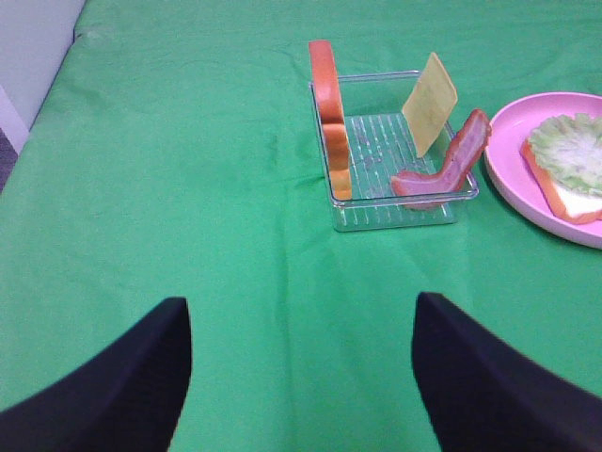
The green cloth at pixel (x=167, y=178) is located 40.4 centimetres from the end effector's fingertips.
